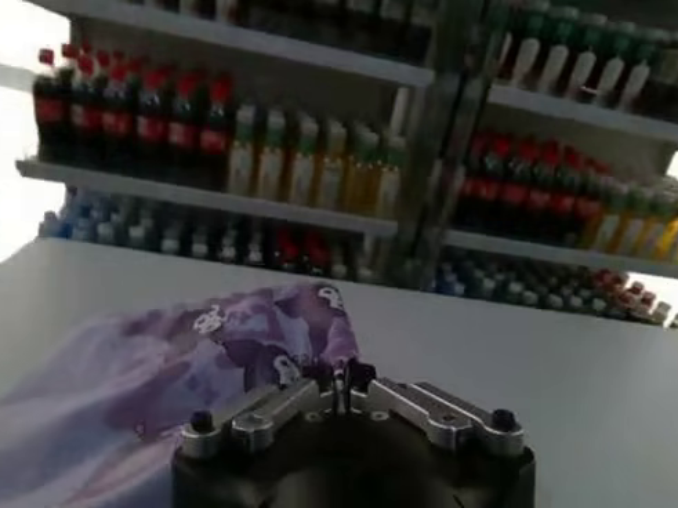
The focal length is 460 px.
Query: What is the distance between the camera and the point at <477, 289>?
Result: ~128.0 cm
Query: Could you estimate how far the point at <461, 68> is from the camera?
Result: ~95.6 cm
Query: Report the depth value at the point at <249, 189>.
Result: ~107.5 cm
Query: Which sits further from the lens, the point at <296, 64> or the point at <209, 29>?
Result: the point at <296, 64>
Query: For this image, determine the depth of the point at <617, 372>.
Result: ~55.2 cm
Query: From this vantage point, how far off is the point at <406, 119>?
Result: ~123.7 cm
Query: need distance the point at <477, 289> to the point at <249, 189>
Result: ~67.5 cm
